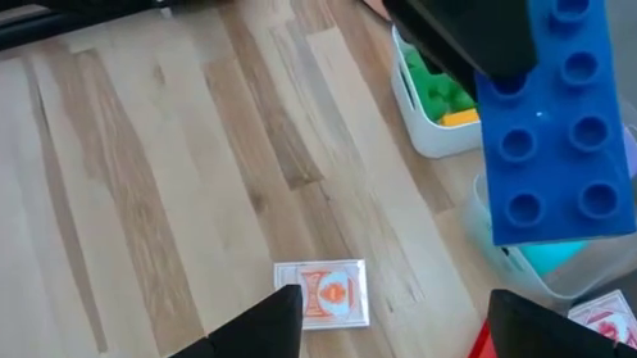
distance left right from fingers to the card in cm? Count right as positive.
-4.6
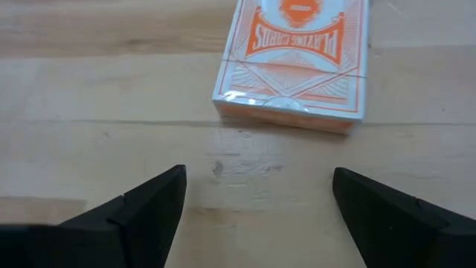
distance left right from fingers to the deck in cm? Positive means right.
+1.5
